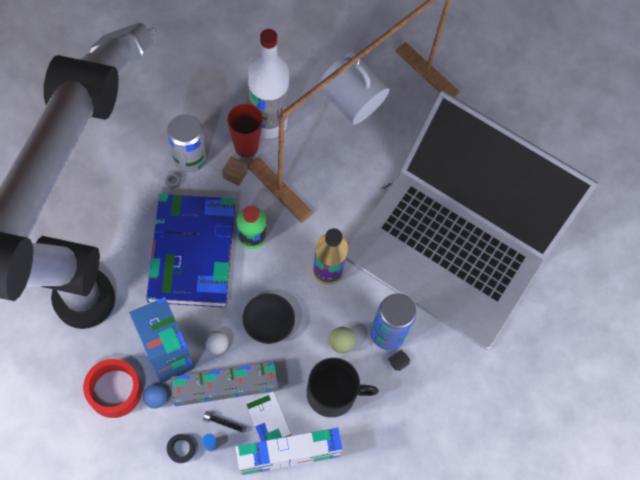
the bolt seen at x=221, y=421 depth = 5.2ft
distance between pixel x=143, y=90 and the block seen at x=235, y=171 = 0.9ft
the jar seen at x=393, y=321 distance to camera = 5.1ft
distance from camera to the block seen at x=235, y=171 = 5.7ft
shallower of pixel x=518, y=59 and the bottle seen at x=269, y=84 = the bottle seen at x=269, y=84
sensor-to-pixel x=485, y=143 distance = 5.5ft
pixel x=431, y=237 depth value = 5.7ft
